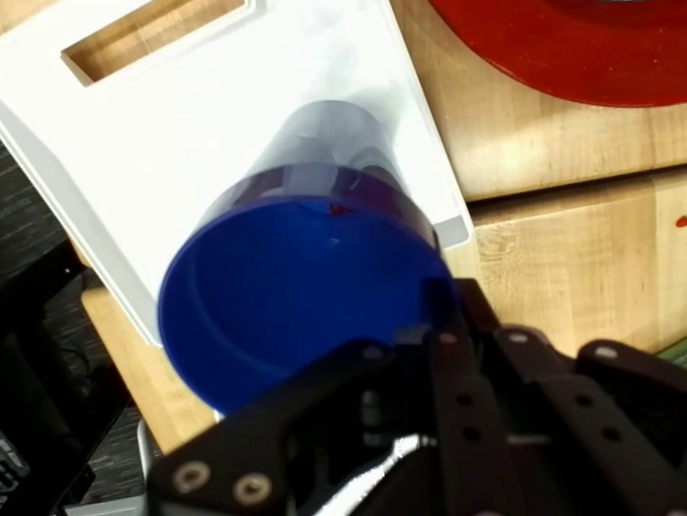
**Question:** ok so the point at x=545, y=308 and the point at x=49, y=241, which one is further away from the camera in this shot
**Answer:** The point at x=49, y=241

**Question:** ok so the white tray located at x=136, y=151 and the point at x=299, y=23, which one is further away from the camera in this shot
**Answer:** The white tray located at x=136, y=151

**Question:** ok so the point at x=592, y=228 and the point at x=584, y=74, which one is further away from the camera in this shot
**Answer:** The point at x=592, y=228

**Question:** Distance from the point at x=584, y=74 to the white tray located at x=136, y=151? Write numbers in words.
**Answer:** Twenty-six centimetres

